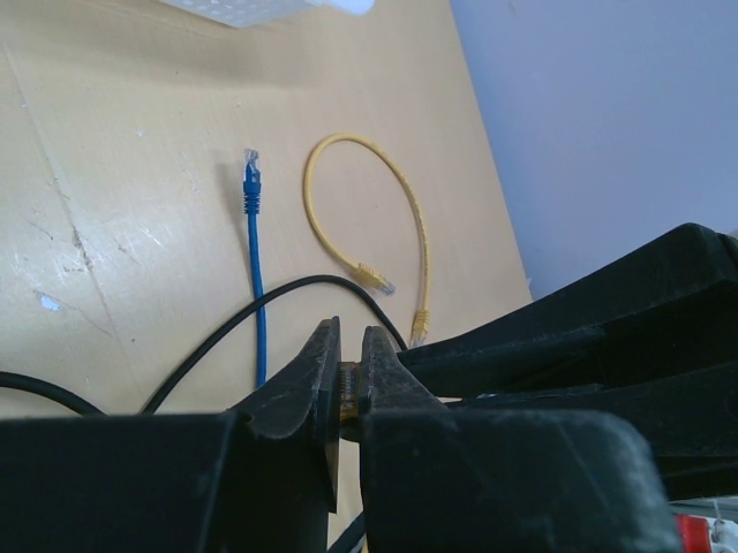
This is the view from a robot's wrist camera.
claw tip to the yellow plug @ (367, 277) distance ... 258 millimeters
